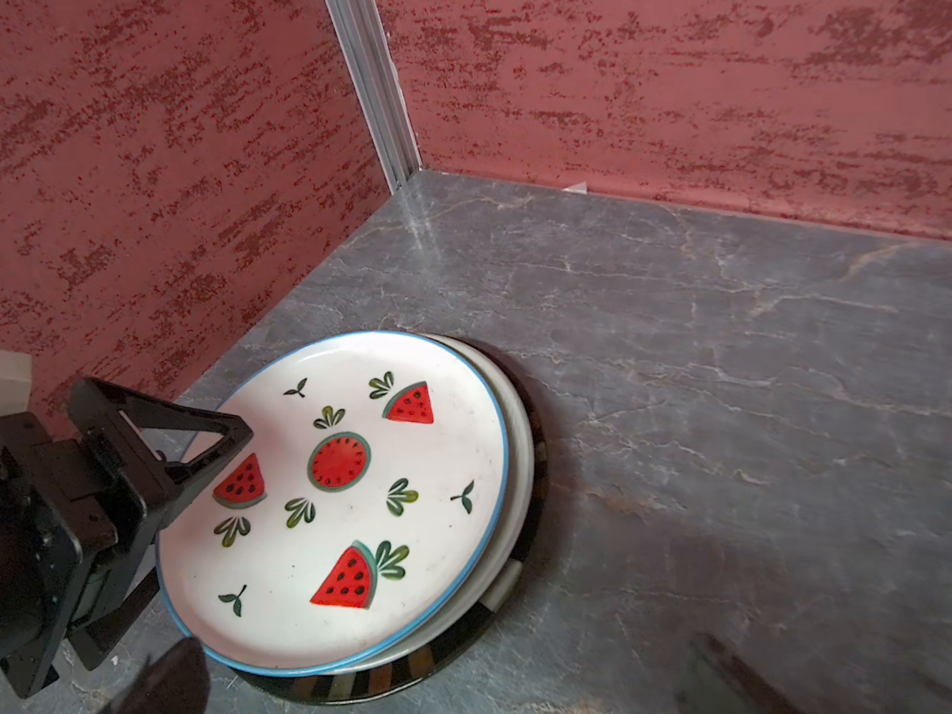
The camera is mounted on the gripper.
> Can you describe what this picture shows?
A black gripper is at the edge of a stack of plates, topped by a white one with painted watermelons, on a grey marbled counter against reddish walls.
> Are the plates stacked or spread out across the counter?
The plates are stacked on top of one another.
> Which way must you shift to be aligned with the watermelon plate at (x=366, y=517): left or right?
Left.
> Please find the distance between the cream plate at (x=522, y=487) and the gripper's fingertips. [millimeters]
161 millimetres.
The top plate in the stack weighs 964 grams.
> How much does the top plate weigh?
The top plate weighs 964 grams.
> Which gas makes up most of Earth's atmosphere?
Nitrogen
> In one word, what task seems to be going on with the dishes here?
Stacking
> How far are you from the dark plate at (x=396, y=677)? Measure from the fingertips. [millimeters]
144 millimetres.
